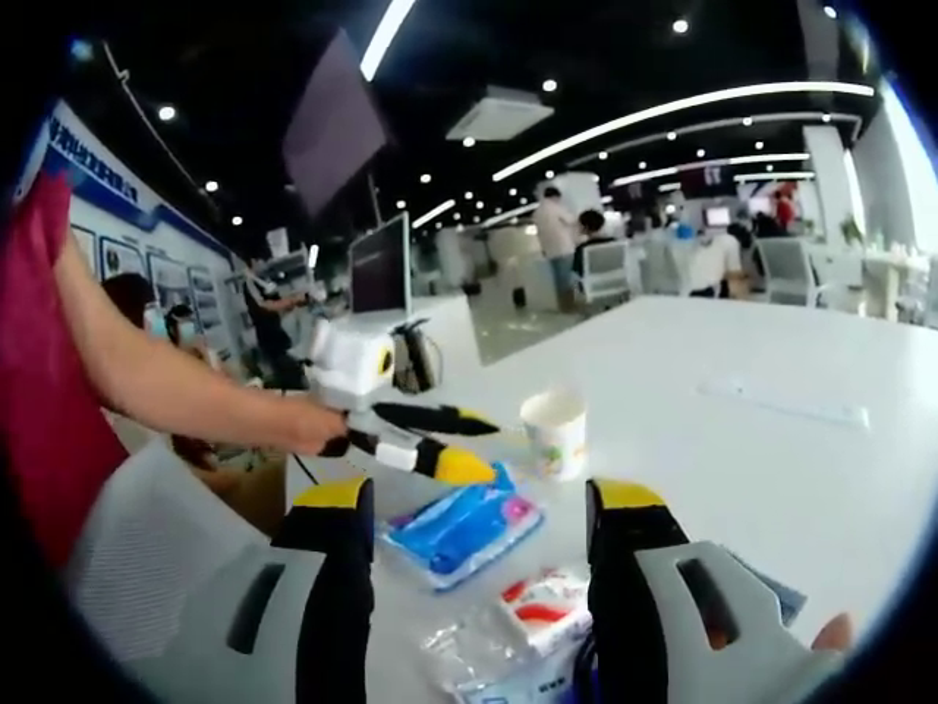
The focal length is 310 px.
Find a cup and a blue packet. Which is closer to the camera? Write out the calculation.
Cup: pixel (557, 430), depth ≈ 28.2 cm
Blue packet: pixel (462, 533), depth ≈ 25.3 cm
Comparison: 25.3 < 28.2
Closer to the camera: blue packet
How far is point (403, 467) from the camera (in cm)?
24.0
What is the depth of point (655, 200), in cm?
269.5
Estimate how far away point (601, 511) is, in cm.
8.1
